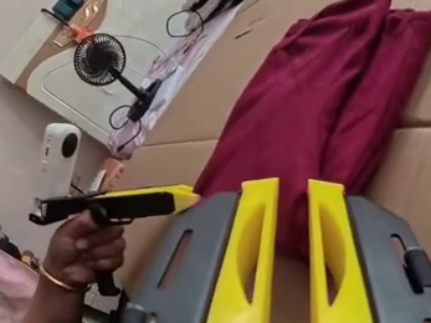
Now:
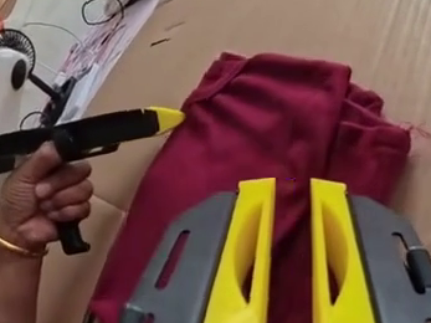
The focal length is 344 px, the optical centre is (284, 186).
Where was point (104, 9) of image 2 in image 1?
[186, 24]
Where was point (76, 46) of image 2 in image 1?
[159, 58]
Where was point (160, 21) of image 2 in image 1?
[240, 23]
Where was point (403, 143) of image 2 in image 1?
[428, 22]
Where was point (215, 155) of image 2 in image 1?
[298, 71]
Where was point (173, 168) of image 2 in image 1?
[263, 90]
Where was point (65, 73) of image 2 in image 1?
[150, 78]
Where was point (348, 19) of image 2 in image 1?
out of view
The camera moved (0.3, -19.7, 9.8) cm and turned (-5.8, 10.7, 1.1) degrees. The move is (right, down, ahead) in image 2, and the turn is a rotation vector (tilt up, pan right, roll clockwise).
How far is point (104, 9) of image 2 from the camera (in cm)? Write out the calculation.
In image 1: (186, 24)
Lens distortion: too large to triangulate
Depth by eye ≈ 156.0 cm
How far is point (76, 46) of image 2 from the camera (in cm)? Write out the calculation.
In image 1: (159, 58)
Lens distortion: too large to triangulate
Depth by eye ≈ 163.4 cm
